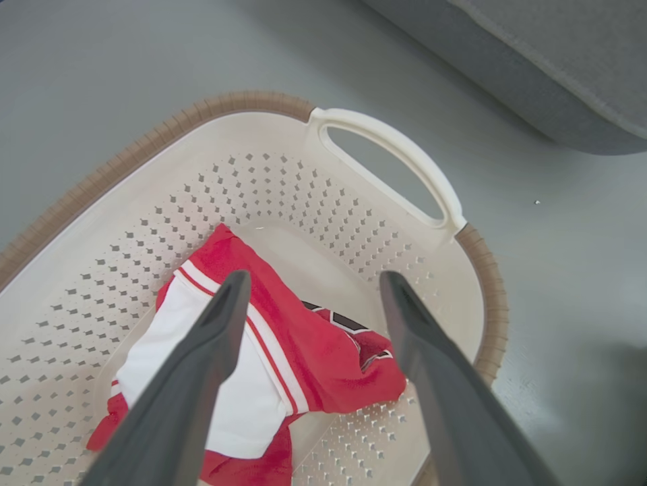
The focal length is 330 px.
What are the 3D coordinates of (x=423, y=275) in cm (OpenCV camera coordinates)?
(7.4, 2.4, 24.0)

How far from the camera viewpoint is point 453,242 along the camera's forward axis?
20.7cm

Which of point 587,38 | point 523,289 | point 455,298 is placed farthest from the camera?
point 523,289

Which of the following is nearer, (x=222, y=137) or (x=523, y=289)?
(x=222, y=137)

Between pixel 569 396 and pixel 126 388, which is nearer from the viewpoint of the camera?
pixel 126 388

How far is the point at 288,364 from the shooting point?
10.60 inches

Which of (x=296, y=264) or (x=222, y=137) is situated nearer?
(x=222, y=137)

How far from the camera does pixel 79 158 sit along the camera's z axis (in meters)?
0.381

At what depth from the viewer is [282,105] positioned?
0.219 meters

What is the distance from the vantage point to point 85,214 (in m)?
0.197

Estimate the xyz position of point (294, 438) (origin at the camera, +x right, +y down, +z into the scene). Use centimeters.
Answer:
(-2.6, 17.4, 28.0)

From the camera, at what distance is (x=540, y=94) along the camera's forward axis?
1.092ft

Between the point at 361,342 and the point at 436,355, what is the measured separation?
0.193 metres

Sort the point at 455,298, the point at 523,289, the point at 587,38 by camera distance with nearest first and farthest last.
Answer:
the point at 455,298
the point at 587,38
the point at 523,289

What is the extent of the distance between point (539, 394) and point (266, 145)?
360 millimetres

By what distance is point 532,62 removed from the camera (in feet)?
1.034

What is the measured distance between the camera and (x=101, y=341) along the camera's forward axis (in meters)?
0.280

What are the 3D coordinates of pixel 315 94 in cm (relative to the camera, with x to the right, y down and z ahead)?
(-1.2, -20.3, 45.1)

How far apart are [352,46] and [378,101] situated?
0.101 m

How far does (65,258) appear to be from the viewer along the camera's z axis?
7.95 inches

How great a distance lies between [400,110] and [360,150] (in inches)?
3.65

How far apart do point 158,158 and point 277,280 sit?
131mm

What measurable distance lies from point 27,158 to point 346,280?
0.399m
